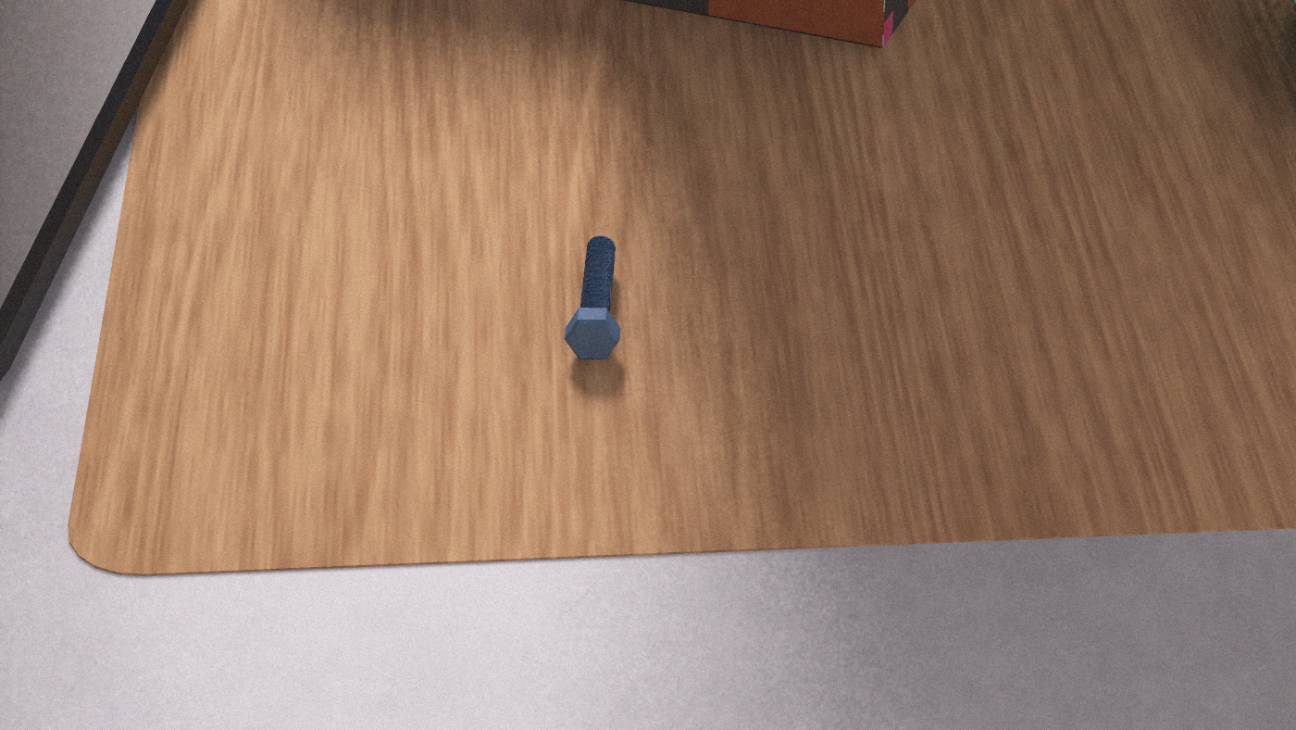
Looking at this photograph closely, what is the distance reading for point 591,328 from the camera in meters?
0.498

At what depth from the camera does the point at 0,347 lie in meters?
0.494

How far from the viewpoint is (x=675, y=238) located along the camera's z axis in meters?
0.531

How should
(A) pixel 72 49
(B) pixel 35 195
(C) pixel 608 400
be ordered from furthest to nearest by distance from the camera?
(A) pixel 72 49, (B) pixel 35 195, (C) pixel 608 400

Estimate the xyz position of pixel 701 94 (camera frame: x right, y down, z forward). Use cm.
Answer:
(1.0, -5.0, 57.1)

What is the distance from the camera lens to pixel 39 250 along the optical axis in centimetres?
51.4

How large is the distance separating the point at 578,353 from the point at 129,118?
0.365 feet

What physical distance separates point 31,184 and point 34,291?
1.08 inches

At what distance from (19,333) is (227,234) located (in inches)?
1.82

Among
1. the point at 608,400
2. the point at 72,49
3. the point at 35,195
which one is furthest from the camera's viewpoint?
the point at 72,49

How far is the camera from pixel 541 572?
18.03 inches

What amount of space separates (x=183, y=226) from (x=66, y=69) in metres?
0.047

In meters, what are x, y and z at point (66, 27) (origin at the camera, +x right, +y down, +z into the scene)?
(-0.108, -0.063, 0.575)

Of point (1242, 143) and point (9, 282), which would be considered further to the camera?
point (1242, 143)

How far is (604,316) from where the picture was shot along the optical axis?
0.498 meters

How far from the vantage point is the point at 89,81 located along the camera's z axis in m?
0.558

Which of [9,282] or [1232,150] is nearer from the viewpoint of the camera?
[9,282]

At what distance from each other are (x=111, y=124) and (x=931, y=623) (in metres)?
0.189

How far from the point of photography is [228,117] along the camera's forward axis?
1.859 ft

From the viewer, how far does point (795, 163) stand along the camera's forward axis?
1.806 feet

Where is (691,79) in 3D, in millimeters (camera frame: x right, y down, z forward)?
(8, -53, 576)

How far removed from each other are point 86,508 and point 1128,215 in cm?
18.6
